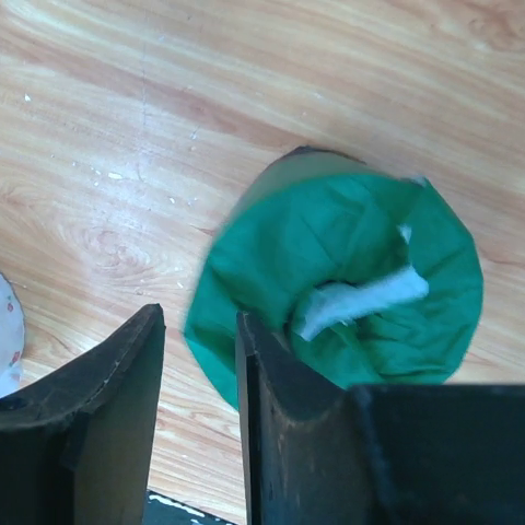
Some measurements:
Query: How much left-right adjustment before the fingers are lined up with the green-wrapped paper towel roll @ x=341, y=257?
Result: 0.050m to the right
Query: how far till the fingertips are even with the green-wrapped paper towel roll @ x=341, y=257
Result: Approx. 0.025m
